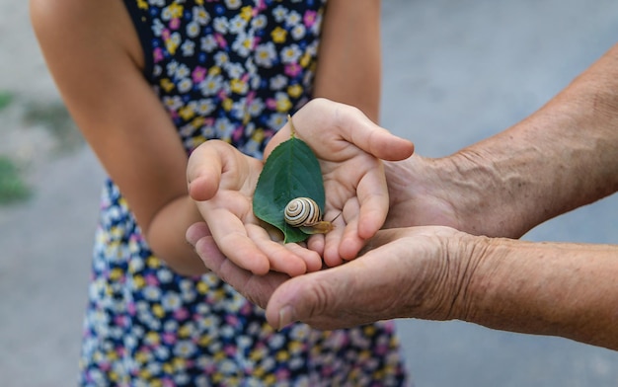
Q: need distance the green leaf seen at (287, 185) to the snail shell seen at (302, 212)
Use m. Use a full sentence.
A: The vector from the green leaf seen at (287, 185) to the snail shell seen at (302, 212) has a length of 0.044 m.
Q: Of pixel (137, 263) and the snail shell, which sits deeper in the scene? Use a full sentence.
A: Depth comparison of pixel (137, 263) and the snail shell: the farther is pixel (137, 263).
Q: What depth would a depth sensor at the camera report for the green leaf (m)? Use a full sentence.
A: The green leaf has a depth from the camera of 0.696 m.
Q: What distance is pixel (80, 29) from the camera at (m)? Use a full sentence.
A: Pixel (80, 29) sits 0.697 m from the camera.
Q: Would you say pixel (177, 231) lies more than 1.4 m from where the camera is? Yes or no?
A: No.
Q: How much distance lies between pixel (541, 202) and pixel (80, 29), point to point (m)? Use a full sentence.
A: The segment joining pixel (541, 202) and pixel (80, 29) has a length of 0.311 m.
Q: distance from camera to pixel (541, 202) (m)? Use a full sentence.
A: From the look of it, pixel (541, 202) is 0.752 m from the camera.
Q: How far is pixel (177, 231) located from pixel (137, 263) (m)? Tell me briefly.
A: Straight-line distance, pixel (177, 231) to pixel (137, 263): 0.075 m.
